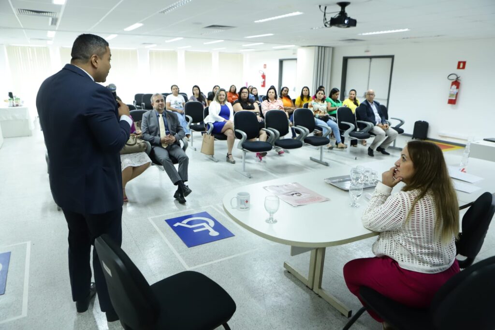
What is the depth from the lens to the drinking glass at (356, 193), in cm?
207.4
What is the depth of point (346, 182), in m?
2.439
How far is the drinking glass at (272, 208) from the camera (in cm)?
179.7
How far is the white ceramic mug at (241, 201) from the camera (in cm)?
194.2
